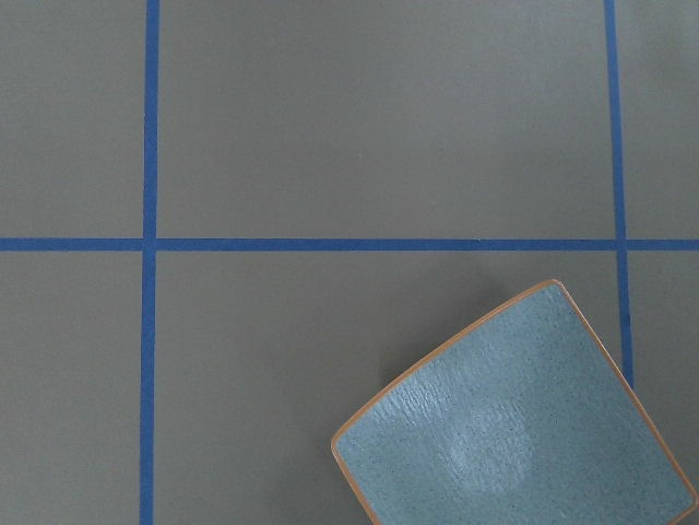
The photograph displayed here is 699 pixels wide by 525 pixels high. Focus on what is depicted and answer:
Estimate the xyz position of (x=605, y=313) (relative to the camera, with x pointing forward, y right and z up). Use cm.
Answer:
(44.9, 22.7, -4.3)

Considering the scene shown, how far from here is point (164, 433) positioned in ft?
1.29

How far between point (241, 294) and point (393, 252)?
0.13m

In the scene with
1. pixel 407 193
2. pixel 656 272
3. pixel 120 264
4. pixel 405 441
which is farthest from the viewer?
pixel 656 272

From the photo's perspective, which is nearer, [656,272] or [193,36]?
[193,36]

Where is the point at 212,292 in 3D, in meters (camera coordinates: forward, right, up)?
(0.404, -0.109, -0.022)

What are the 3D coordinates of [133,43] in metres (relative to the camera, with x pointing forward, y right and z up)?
(0.407, -0.174, 0.178)

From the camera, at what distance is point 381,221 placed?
426 mm

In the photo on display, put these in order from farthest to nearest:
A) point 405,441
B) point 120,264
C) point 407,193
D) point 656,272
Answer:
1. point 656,272
2. point 407,193
3. point 120,264
4. point 405,441

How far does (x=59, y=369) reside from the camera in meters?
0.39

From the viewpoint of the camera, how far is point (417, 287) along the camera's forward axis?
16.79 inches

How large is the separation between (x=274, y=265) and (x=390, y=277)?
9.6 cm

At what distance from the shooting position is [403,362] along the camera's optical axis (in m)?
0.42

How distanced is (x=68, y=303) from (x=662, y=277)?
0.50 meters

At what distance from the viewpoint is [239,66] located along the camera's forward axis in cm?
41.8

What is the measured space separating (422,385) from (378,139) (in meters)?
0.20

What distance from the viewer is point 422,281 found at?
1.402 feet

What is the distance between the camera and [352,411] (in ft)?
1.36

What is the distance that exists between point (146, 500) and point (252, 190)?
0.25 m

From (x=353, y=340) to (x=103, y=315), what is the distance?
196 mm

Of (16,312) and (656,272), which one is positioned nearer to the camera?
(16,312)

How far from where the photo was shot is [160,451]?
0.39 meters

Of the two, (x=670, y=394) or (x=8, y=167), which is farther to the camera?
(x=670, y=394)
